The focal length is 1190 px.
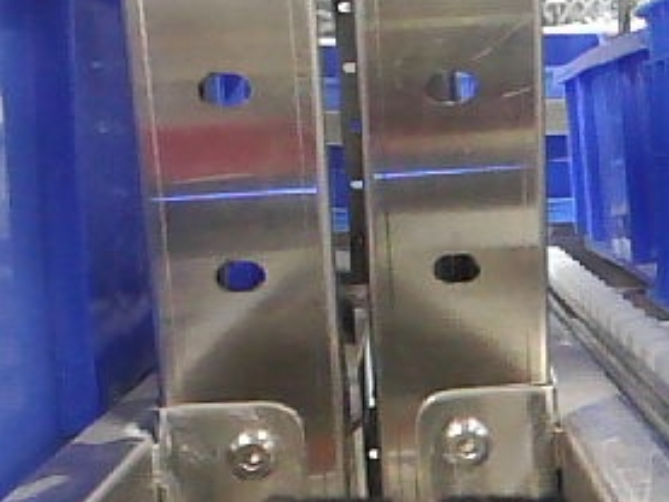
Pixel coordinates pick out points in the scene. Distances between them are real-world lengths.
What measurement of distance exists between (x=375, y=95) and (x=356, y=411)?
8.4 centimetres

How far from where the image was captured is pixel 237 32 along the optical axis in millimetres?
291

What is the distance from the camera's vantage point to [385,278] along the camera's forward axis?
31.5 centimetres

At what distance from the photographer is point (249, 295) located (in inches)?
12.19

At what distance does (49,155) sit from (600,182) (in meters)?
0.641

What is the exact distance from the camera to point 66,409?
32.7cm

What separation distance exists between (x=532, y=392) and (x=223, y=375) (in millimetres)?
83

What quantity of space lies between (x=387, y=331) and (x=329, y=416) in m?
0.027

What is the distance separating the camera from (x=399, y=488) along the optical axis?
318mm

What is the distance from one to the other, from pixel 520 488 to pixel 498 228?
70 mm

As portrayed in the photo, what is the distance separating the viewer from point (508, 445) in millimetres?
318

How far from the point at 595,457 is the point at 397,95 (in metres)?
0.103

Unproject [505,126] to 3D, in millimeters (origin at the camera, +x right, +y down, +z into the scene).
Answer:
(44, -32, 306)

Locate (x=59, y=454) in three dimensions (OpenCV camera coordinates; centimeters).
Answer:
(-7.0, 5.2, 30.8)

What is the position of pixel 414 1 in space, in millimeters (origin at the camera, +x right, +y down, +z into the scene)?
(20, -62, 293)

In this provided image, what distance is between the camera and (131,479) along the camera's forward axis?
0.966 feet

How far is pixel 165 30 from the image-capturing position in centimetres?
29.3

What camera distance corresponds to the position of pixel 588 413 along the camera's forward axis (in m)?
0.311
